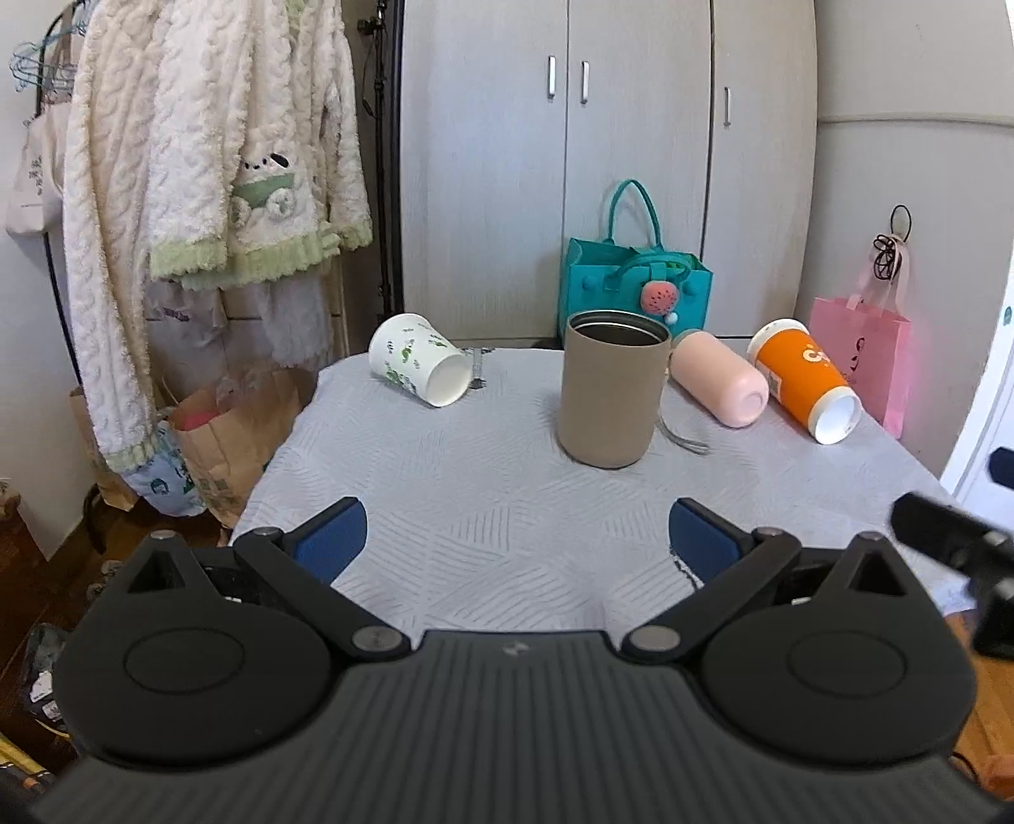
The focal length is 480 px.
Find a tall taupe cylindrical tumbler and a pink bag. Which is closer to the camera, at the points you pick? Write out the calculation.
Tall taupe cylindrical tumbler: pixel (614, 353), depth ≈ 30.5 cm
Pink bag: pixel (867, 338), depth ≈ 80.8 cm
Compare the depths: 30.5 < 80.8
Closer to the camera: tall taupe cylindrical tumbler
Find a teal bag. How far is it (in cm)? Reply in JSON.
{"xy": [600, 273], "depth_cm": 84.1}
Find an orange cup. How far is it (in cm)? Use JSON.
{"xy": [804, 381], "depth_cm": 39.8}
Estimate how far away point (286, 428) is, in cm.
100.6
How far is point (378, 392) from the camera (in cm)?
44.2
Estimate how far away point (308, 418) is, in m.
0.39
